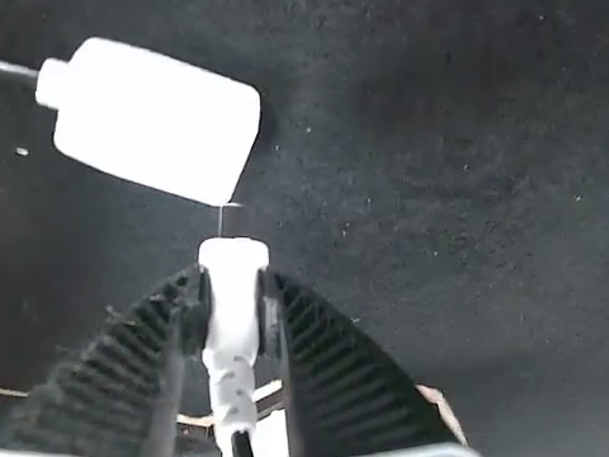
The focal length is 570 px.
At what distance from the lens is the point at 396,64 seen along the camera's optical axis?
0.155 m

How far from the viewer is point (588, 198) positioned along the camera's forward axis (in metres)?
0.190

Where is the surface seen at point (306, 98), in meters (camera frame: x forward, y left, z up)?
(0.160, -0.001, 0.036)

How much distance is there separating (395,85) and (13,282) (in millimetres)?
149

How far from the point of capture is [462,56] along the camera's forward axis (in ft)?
0.507

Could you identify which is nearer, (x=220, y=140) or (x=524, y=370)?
(x=220, y=140)

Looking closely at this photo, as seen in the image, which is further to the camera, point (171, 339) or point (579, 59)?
point (579, 59)

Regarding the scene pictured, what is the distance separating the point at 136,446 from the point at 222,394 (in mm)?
46

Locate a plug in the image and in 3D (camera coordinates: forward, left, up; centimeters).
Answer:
[234,306], at (13.1, 1.6, -1.8)

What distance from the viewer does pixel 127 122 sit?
0.464 ft

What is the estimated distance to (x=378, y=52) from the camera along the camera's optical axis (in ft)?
0.501

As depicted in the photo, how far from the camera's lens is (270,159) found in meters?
0.174

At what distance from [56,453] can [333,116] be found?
115mm

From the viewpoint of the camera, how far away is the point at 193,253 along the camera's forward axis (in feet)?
0.649

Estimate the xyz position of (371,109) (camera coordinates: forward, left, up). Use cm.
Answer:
(16.4, -1.9, 3.4)

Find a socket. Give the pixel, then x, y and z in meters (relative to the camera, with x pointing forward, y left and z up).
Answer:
[154,136], at (0.143, 0.038, 0.023)

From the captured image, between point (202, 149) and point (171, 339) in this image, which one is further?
point (202, 149)

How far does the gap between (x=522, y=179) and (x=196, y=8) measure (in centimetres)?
11.1

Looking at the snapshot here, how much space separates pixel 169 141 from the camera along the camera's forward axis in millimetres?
144
